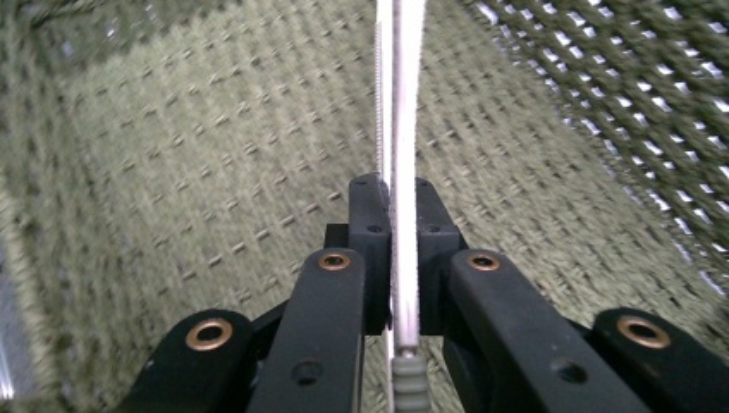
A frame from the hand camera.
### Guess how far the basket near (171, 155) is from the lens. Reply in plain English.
I'd estimate 20.0 centimetres.

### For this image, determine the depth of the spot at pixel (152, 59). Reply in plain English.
About 22.0 centimetres.

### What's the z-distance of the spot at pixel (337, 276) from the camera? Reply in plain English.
Estimated at 7.4 centimetres.

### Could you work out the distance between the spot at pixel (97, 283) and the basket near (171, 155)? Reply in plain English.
My estimate is 7.4 centimetres.

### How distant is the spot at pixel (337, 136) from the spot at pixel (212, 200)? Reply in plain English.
Estimated: 7.5 centimetres.

